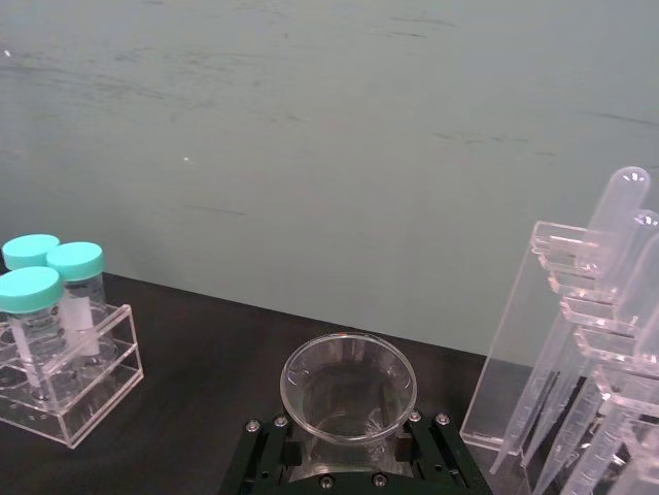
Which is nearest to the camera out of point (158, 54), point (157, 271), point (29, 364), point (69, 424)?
point (29, 364)

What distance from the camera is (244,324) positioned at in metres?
0.415

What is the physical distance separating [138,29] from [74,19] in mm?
112

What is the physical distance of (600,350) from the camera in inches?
5.82

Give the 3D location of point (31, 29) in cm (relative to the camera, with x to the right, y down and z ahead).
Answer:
(-48.1, -35.6, 65.4)

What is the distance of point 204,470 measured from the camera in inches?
10.94

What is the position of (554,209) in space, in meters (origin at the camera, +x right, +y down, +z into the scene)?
(0.329, -0.056, 0.583)

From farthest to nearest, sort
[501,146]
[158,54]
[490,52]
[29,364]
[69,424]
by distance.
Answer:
[158,54] > [501,146] > [490,52] > [69,424] > [29,364]

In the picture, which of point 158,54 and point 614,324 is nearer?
point 614,324

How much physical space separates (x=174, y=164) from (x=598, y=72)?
2.111 ft

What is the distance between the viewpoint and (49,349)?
0.264 meters

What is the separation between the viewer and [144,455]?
0.932 feet

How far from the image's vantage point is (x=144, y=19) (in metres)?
0.604

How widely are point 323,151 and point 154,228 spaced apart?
1.242 feet

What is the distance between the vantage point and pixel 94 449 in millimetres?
285

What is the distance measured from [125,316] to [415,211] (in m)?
0.454

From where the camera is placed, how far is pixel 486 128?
1.819 ft

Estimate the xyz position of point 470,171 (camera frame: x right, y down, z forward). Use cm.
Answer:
(20.7, -11.2, 58.8)

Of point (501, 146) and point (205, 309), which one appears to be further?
point (501, 146)

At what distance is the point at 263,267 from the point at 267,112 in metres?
0.285

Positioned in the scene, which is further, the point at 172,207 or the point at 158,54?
the point at 172,207

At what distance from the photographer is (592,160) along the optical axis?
0.541 m

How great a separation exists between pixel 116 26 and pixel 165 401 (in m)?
0.584
